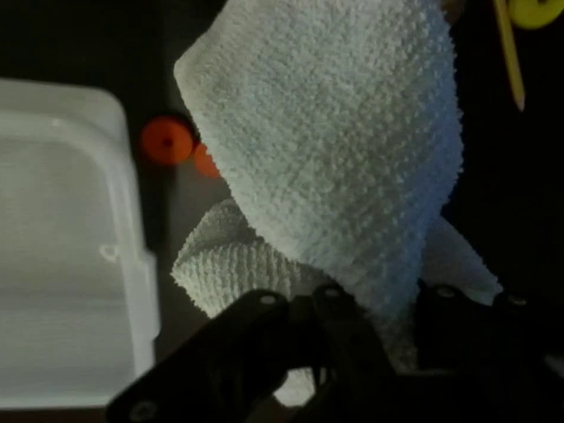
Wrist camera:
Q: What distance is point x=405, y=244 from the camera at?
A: 12.6 centimeters
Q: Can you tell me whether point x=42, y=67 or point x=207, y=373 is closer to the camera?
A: Point x=207, y=373
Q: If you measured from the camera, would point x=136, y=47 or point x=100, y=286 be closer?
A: Point x=136, y=47
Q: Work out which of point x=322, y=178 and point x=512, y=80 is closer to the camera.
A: Point x=322, y=178
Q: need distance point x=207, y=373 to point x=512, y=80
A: 29.4 centimeters
